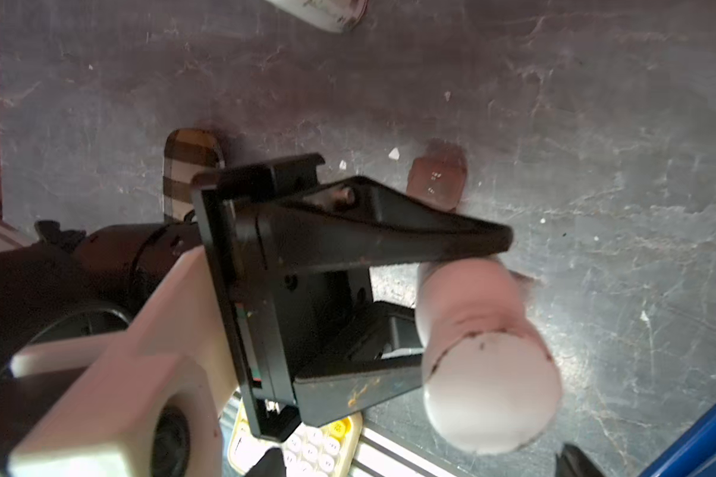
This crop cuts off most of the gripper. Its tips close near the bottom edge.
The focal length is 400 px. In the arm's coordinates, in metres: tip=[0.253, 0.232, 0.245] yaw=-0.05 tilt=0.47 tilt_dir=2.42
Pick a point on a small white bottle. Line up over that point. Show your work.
Small white bottle: pixel (488, 381)
Where the gripper would land: (522, 261)
Offset right in the picture ≈ 0.017 m, after correcting for the viewing angle (in raw pixels, the point is left of the landing spot)
Offset up in the picture ≈ 0.023 m, after correcting for the viewing angle (in raw pixels, the point is below the landing spot)
Picture right, in the arm's axes = (cos(yaw), sin(yaw)) = (cos(-0.05), sin(-0.05)) = (0.999, -0.050)
Picture up, in the arm's axes = (-sin(yaw), cos(yaw)) = (0.050, 0.999)
Move = offset right × picture right + offset up × picture up = 0.017 × (0.999, -0.050) + 0.023 × (0.050, 0.999) = (0.018, 0.022) m
Goal = tip + move = (0.253, 0.232) + (0.018, 0.022) = (0.271, 0.254) m
Length of the move = √(0.018² + 0.022²) = 0.028 m
Already lined up (within 0.02 m)? 0.028 ≥ 0.02, so no
